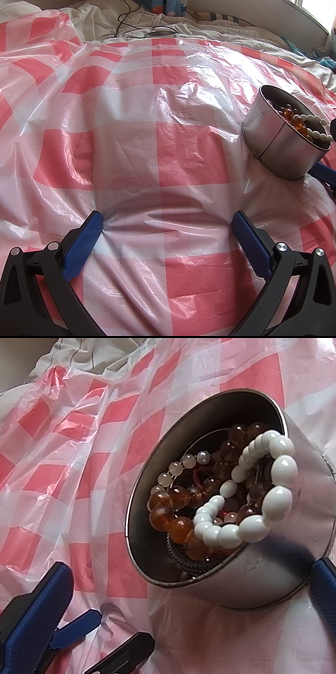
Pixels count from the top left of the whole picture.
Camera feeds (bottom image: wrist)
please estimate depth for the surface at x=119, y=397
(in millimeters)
421 millimeters
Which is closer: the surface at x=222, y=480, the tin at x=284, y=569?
the tin at x=284, y=569
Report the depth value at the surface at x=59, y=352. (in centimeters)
55.6 centimeters
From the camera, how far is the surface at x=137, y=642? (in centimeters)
17.4 centimeters
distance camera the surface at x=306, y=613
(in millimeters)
98 millimeters
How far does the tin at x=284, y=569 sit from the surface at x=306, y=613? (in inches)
0.9 inches
